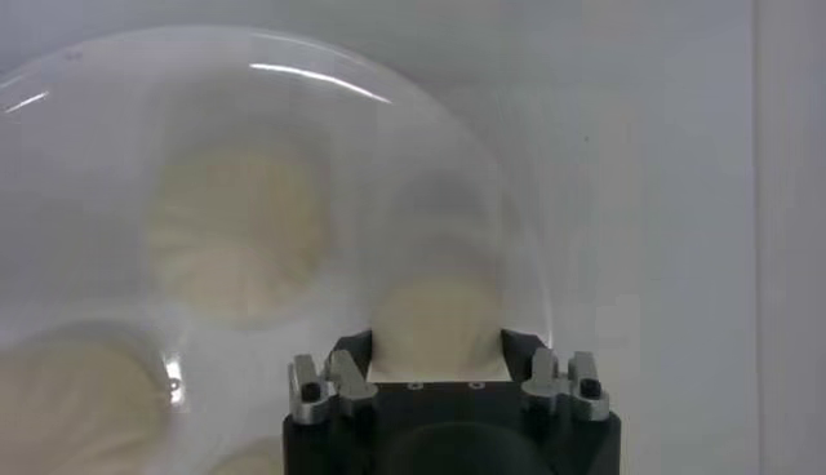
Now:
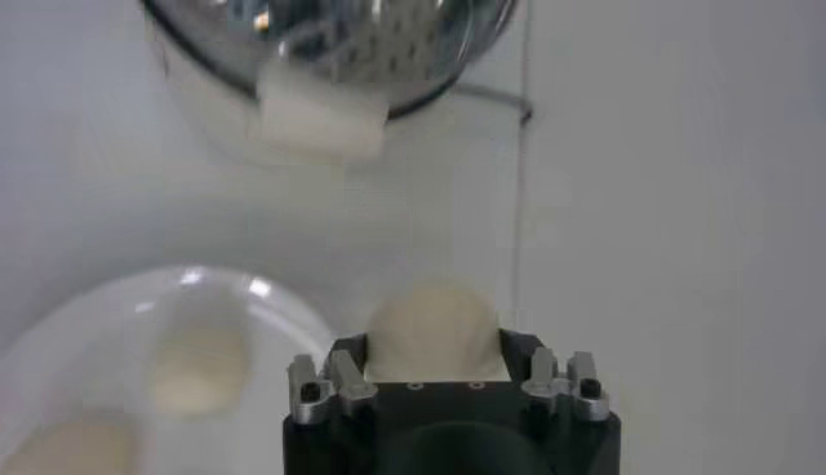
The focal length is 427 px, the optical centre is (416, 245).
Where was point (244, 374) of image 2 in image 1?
[331, 237]
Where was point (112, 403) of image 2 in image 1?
[109, 311]
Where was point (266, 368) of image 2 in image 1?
[367, 222]
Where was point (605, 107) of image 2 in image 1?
out of view
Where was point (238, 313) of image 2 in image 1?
[294, 120]
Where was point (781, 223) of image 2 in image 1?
out of view
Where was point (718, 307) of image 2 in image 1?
out of view
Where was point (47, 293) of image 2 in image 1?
out of view
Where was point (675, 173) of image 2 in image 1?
out of view
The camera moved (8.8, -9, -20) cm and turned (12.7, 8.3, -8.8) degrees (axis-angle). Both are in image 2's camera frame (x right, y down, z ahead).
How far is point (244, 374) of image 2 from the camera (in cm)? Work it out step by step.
Same point in image 1: (331, 237)
Lens distortion: small
With the camera's turn undone = (331, 237) rotated by (-12.7, -8.3, 8.8) degrees = (257, 315)
Parallax in y = 315 - 374 = -59 px
Pixels from centre = 315 - 245 = 70 px
Depth = (focal length × move down - pixels from centre × move ahead) / parallax = (427 × (-9) - 70 × (-20)) / (-59) = (-3843 - (-1400)) / (-59) = -2443 / (-59) = 41.4 cm
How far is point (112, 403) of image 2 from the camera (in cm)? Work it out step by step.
Same point in image 1: (109, 311)
Lens distortion: small
With the camera's turn undone = (109, 311) rotated by (-12.7, -8.3, 8.8) degrees = (-33, 365)
Parallax in x = -33 - 112 = -145 px
Pixels from centre = -33 - 416 = -449 px
Depth = (focal length × move right - pixels from centre × move ahead) / parallax = (427 × 8.8 - (-449) × (-20)) / (-145) = (3757.6 - 8980) / (-145) = -5222.4 / (-145) = 36.0 cm
